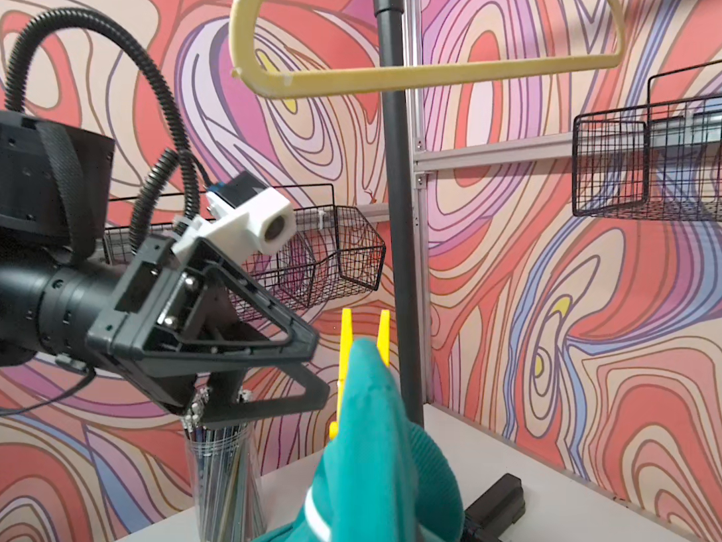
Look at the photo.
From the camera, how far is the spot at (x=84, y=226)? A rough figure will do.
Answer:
263 millimetres.
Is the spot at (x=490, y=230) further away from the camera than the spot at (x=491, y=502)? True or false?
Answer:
True.
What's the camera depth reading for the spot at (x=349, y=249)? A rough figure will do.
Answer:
777 millimetres.
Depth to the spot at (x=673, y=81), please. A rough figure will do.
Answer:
512 millimetres.
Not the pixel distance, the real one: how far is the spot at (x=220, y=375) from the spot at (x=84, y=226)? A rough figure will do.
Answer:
113 millimetres.
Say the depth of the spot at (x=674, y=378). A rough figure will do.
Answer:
551 millimetres.
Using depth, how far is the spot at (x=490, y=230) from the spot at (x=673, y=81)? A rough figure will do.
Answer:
321 millimetres.
